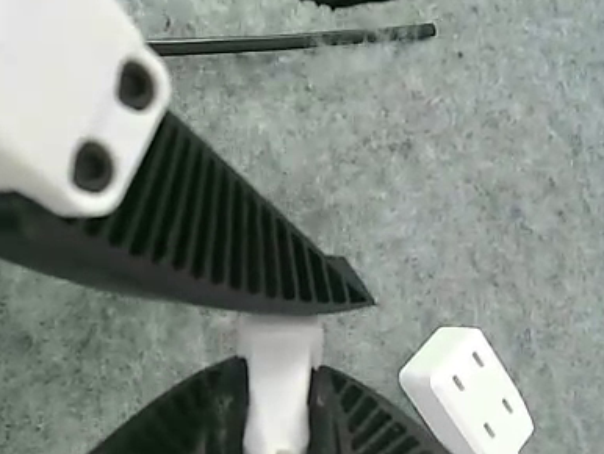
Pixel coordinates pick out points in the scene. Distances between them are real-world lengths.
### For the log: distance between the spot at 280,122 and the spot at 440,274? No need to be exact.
I get 8 centimeters.

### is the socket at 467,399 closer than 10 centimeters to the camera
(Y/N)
N

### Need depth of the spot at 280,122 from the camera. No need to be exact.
Roughly 26 centimeters.

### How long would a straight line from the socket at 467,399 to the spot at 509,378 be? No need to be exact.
2 centimeters

